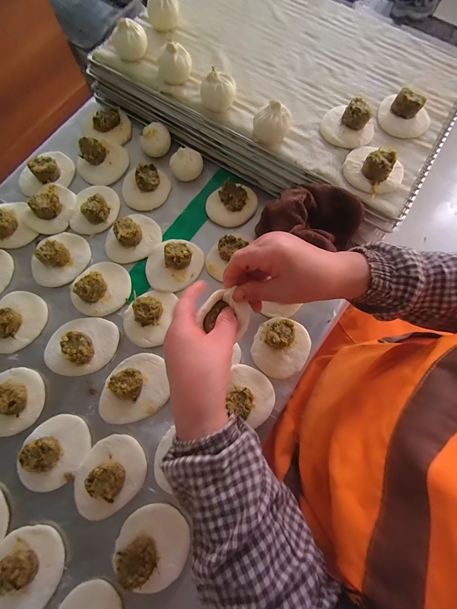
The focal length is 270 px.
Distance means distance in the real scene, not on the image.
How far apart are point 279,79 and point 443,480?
1.918ft

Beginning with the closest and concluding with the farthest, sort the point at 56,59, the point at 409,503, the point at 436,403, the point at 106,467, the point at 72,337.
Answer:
the point at 409,503 < the point at 436,403 < the point at 106,467 < the point at 72,337 < the point at 56,59

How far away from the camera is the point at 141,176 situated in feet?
1.480

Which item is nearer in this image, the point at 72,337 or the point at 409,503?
the point at 409,503

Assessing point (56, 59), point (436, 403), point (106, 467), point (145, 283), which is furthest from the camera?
point (56, 59)

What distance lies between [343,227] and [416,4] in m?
2.509

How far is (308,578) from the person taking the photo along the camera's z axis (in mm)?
188

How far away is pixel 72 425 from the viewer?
368 millimetres

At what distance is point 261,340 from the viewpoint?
0.403 metres

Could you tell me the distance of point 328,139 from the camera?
43.0 centimetres

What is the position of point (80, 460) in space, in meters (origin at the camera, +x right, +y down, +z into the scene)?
(-0.192, 0.203, 0.351)

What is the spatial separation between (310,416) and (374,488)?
6.91 inches

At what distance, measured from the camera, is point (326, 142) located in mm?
430

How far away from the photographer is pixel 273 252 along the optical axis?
25.2cm

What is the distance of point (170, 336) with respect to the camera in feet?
0.793

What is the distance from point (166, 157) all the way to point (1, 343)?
408 millimetres

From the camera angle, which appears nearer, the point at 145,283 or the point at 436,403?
the point at 436,403

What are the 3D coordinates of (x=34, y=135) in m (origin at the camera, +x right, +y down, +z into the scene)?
(-0.657, -0.574, 0.917)

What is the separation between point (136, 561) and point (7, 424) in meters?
0.240

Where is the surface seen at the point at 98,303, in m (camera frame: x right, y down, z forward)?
(-0.199, -0.002, 0.413)

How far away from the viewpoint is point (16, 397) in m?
0.356

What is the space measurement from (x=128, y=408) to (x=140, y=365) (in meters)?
0.058
